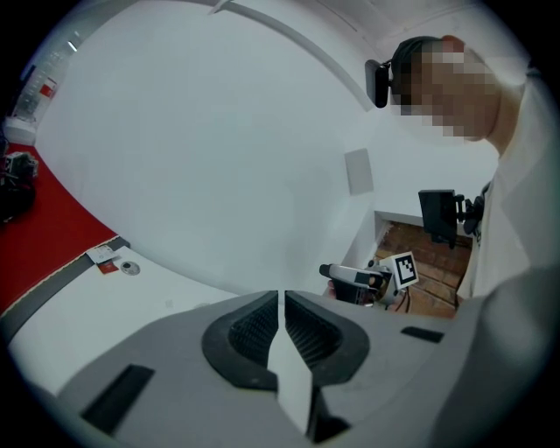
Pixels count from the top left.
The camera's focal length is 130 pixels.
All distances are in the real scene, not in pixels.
(1) What's the as-the-crow-flies distance from the point at (x=224, y=131) to the point at (x=184, y=241)? No need to be exact.
Solution: Roughly 461 millimeters
(2) Which is the closer of the two, the point at (x=224, y=131) or the point at (x=273, y=278)?
Solution: The point at (x=224, y=131)
(3) How far does the point at (x=184, y=241) lie from the point of view of this shot? No need to be exact.
Solution: Roughly 444 millimeters
(4) Work out whether the point at (x=185, y=185) or the point at (x=314, y=288) is the more distant one.
Solution: The point at (x=314, y=288)
(5) From this vantage point, how far off is the point at (x=402, y=199)? No need to be exact.
Solution: Roughly 507 millimeters
(6) How far off is the point at (x=347, y=273) from whoever took this picture? No need to be exact.
Solution: Roughly 224 millimeters
